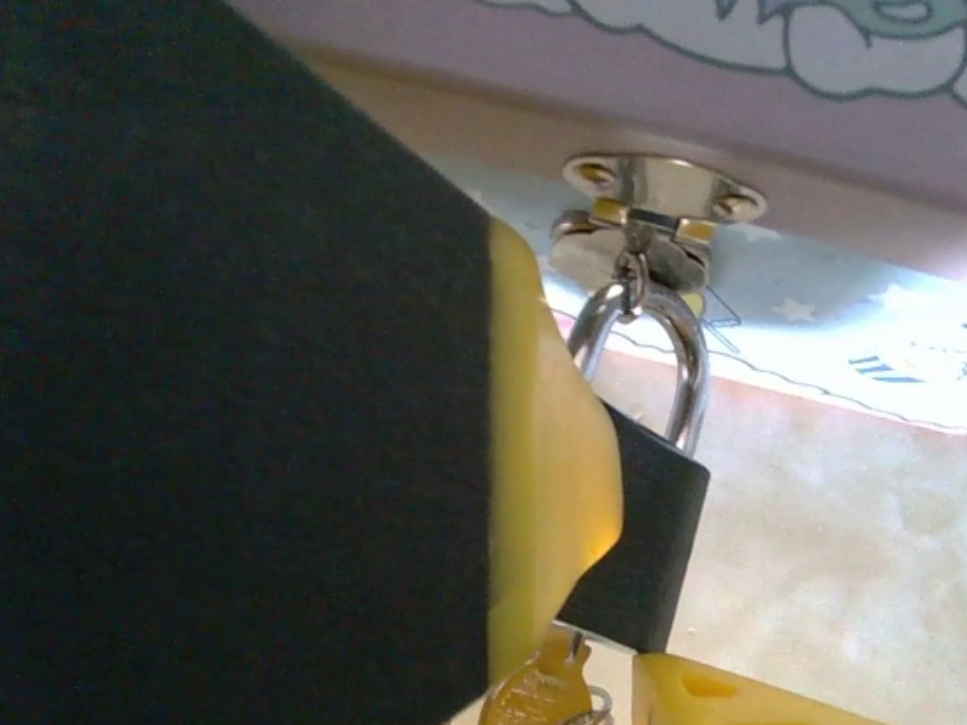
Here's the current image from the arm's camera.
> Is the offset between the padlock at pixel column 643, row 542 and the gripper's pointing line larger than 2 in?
no
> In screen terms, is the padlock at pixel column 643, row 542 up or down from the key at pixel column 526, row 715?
up
